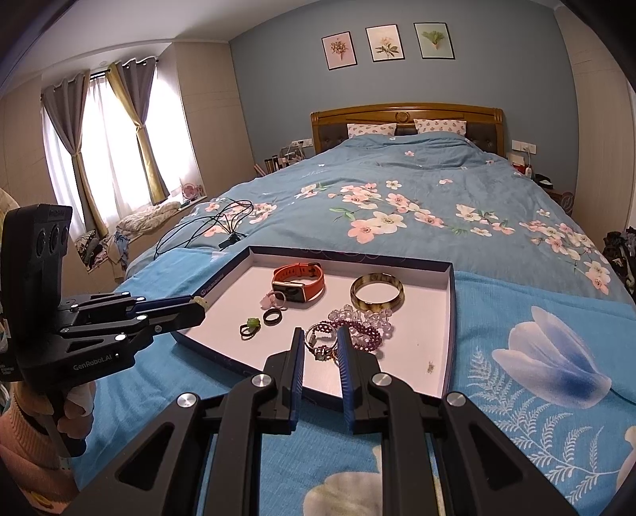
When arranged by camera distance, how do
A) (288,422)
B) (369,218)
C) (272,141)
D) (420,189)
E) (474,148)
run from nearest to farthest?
1. (288,422)
2. (369,218)
3. (420,189)
4. (474,148)
5. (272,141)

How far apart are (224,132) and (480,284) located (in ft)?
9.452

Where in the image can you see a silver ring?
[320,341]

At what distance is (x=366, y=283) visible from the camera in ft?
0.978

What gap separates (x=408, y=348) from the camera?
21.1cm

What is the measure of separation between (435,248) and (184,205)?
95.69 inches

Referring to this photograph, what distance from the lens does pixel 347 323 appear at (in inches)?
9.01

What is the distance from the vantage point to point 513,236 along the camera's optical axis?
1.586 ft

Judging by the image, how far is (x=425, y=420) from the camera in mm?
63

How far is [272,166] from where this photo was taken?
7.675ft

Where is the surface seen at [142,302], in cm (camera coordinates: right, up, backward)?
(-14.0, -2.2, -15.6)

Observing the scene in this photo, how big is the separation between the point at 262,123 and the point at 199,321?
9.637 feet

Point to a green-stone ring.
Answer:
(250,326)

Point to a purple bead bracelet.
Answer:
(361, 331)

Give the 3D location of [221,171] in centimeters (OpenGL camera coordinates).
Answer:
(-109.3, 115.6, -239.1)

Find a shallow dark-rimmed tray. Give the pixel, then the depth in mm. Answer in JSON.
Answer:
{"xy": [451, 317], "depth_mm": 203}

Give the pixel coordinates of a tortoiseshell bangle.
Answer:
[377,293]

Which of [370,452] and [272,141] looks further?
[272,141]

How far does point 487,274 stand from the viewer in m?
0.375

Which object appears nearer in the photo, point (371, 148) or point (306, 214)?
point (306, 214)

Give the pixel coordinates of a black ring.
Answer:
(272, 316)

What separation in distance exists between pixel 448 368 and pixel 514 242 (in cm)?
50.8

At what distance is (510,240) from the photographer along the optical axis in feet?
1.543
